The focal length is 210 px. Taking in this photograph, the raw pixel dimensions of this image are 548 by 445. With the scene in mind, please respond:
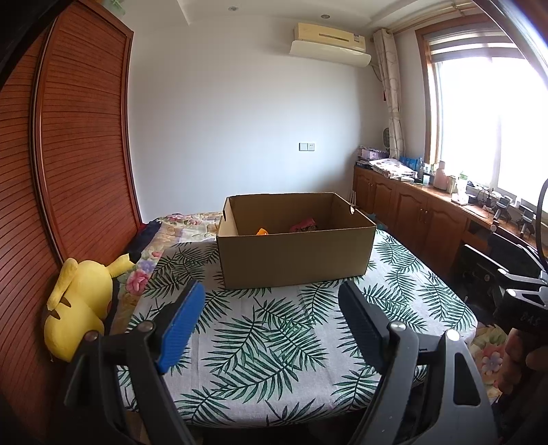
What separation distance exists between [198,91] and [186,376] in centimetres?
221.9

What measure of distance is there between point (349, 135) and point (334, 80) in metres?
0.650

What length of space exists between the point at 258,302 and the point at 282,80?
2.144 m

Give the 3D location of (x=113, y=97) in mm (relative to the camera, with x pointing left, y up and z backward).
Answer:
(872, 714, -737)

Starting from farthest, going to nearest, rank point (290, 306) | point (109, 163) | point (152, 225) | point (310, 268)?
1. point (152, 225)
2. point (109, 163)
3. point (310, 268)
4. point (290, 306)

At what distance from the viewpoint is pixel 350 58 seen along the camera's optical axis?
5.135ft

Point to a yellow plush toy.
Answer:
(79,301)

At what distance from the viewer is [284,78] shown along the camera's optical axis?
69.03 inches

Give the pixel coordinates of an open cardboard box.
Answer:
(295, 255)

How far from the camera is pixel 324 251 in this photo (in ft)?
1.251

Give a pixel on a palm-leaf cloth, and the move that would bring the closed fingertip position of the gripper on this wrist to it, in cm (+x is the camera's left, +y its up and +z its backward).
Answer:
[274, 339], offset (-0.3, -13.9, -16.3)

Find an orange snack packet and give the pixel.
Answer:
(262, 232)

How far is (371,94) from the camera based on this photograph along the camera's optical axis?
1.909 meters

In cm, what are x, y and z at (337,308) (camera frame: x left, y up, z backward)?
(-11.7, -14.7, -34.9)

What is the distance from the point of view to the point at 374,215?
1944 mm

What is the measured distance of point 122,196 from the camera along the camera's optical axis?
969 millimetres

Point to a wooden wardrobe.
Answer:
[69, 154]

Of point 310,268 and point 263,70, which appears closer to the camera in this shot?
point 310,268

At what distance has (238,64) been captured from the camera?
5.316 ft

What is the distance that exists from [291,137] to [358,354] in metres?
2.107

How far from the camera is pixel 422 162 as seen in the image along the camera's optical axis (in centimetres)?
155.3

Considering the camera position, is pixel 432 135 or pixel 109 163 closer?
pixel 109 163
